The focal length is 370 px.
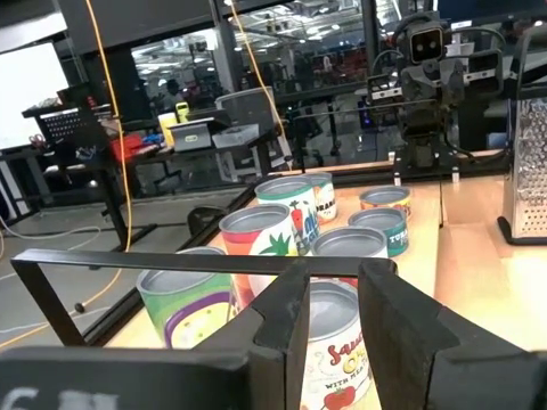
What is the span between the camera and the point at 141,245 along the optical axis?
321.2 centimetres

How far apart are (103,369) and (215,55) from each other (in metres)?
3.924

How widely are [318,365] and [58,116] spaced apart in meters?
2.723

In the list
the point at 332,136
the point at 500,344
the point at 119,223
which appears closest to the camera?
the point at 500,344

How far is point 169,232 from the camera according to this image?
3.394 metres

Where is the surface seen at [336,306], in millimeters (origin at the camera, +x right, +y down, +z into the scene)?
(41, 65, 233)

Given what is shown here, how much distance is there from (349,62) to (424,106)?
3.192 metres

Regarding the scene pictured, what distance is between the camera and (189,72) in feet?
12.278

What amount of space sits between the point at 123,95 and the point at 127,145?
4.866 feet

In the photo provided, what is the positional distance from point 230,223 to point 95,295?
2522 mm

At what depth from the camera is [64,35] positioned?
147.25 inches

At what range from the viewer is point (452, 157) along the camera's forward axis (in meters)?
0.701

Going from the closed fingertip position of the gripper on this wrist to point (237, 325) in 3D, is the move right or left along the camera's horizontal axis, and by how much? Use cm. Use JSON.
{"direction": "left", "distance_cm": 2.4}

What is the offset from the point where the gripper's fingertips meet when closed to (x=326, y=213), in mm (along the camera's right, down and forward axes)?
(53, -9, 378)

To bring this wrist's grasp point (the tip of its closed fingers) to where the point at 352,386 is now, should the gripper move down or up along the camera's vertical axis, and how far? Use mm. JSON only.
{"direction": "down", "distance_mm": 89}

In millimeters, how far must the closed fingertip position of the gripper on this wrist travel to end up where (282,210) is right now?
236

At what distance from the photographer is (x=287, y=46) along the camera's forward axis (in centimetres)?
343.7

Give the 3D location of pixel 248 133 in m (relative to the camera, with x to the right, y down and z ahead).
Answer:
(-0.146, -0.436, 2.285)

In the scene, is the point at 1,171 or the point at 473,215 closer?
the point at 473,215

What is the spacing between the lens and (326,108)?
3562 mm

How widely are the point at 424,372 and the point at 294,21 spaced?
3.728 metres

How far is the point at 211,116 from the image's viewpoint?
7.583ft

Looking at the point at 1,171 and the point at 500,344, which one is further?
the point at 1,171

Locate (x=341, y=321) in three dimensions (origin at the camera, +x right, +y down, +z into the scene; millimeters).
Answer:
(41, 70, 218)

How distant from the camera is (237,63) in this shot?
139.48 inches

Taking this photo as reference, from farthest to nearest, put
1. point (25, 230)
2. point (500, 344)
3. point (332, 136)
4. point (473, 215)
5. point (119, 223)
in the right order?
1. point (25, 230)
2. point (332, 136)
3. point (119, 223)
4. point (473, 215)
5. point (500, 344)

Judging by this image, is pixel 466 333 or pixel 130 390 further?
pixel 466 333
